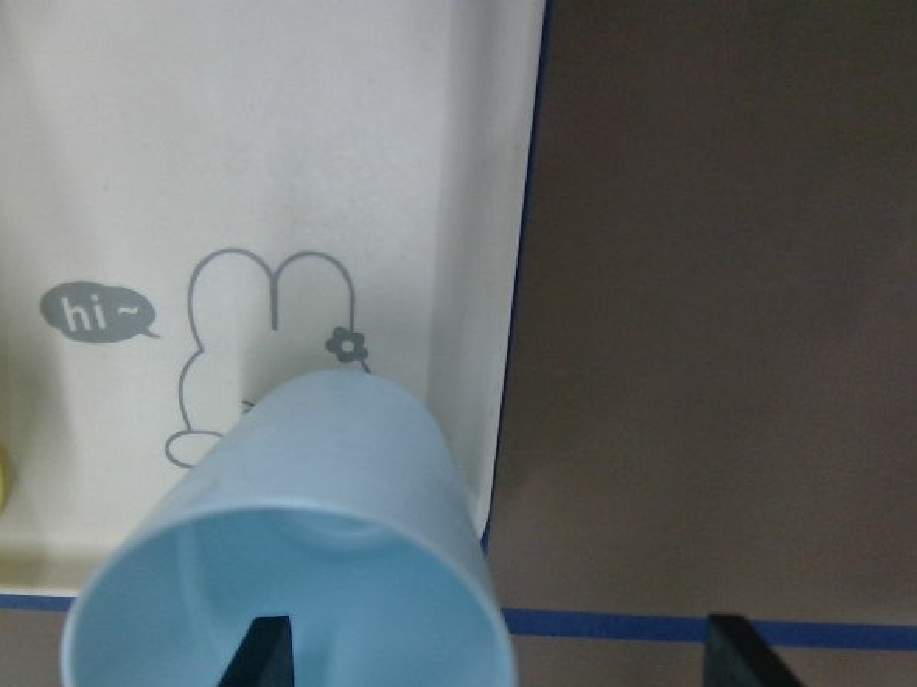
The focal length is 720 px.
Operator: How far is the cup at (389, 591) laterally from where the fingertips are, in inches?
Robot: 1.1 in left
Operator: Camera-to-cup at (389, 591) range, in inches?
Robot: 7.2 in
